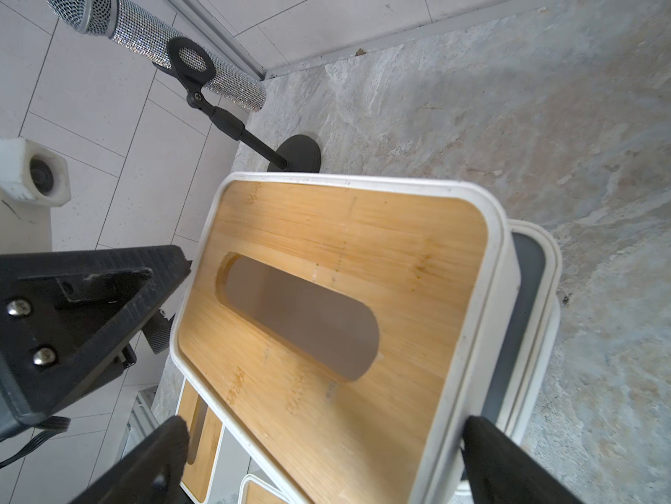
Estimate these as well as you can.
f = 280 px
- From the camera's viewpoint, is the bamboo-topped tissue box at x=328, y=227 closer in than the stand at x=179, y=43? Return a boolean.
- True
- depth from camera for the spot at pixel x=145, y=272
- Roughly 14.7 centimeters.
- Between the spot at pixel x=257, y=481 and the spot at pixel x=439, y=224, which is further from where the shot was taken?
- Probably the spot at pixel x=257, y=481.
- Distance from the spot at pixel x=496, y=306 to the bamboo-topped tissue box at x=328, y=227?
- ~7.3 centimeters
